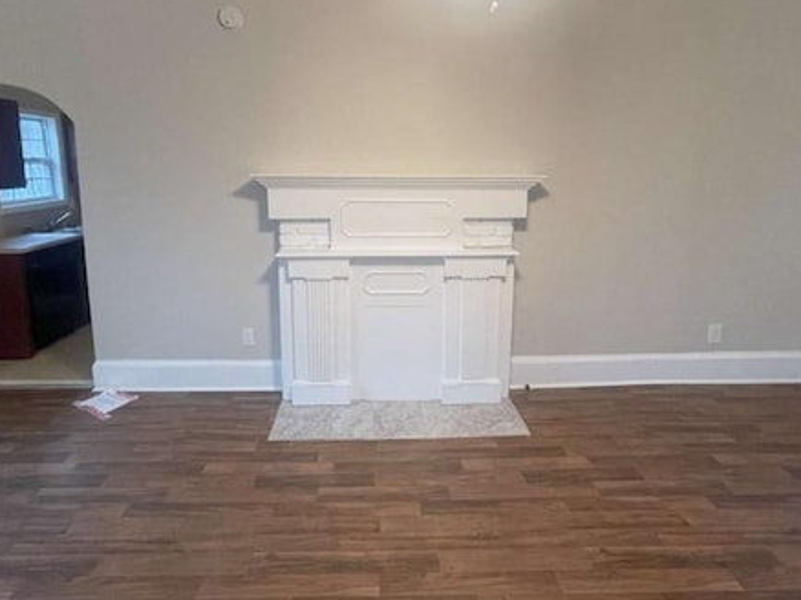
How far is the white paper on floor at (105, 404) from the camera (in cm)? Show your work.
Opposite edges: (73, 404), (138, 396)
True size ≈ 38.4 cm
Apparent size = √((138 - 73)² + (404 - 396)²) = 65 px
Focal length ≈ 550 px
Depth = focal length · true size / apparent size = 550 · 38.4 / 65 = 324.9 cm
